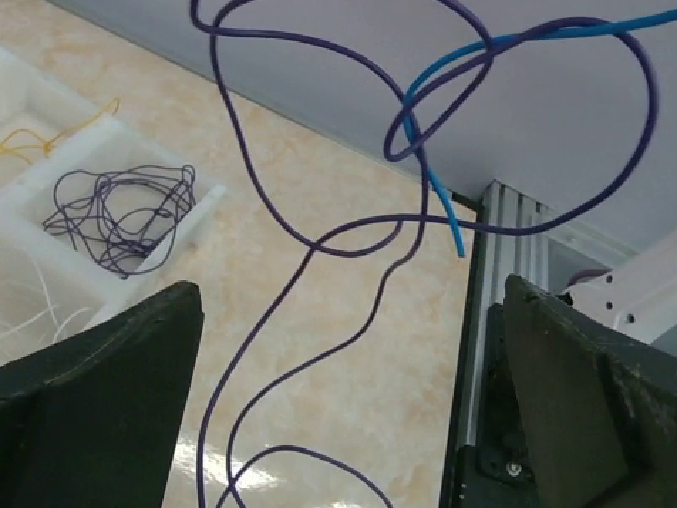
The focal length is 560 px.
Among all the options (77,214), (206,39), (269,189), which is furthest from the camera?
(206,39)

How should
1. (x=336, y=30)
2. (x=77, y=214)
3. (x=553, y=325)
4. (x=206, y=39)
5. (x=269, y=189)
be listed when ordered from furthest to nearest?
1. (x=206, y=39)
2. (x=336, y=30)
3. (x=269, y=189)
4. (x=77, y=214)
5. (x=553, y=325)

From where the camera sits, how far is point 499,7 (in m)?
0.606

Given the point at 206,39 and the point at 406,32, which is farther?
the point at 206,39

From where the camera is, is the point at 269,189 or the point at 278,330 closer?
the point at 278,330

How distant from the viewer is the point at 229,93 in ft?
2.286

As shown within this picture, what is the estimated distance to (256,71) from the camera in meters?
0.745

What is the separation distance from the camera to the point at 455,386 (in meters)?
0.580

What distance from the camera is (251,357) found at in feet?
1.685

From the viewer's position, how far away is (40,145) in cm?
54.8

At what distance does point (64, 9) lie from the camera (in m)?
0.681

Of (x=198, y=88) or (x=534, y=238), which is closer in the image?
(x=198, y=88)

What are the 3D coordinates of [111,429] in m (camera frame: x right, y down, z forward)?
(-0.039, 0.030, 0.097)

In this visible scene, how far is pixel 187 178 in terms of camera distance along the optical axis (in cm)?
54.8

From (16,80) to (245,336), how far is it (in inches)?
12.95

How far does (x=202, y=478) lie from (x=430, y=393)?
9.20 inches

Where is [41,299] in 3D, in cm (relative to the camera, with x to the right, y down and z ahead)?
(-23.0, 3.5, 43.4)

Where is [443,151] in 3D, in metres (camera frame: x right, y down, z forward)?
(0.147, -0.144, 0.773)

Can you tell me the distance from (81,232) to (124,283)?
125 millimetres

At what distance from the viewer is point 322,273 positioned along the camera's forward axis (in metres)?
0.594

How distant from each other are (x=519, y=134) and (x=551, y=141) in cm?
4.2

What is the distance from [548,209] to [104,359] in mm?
788

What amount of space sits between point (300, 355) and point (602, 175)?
0.489m
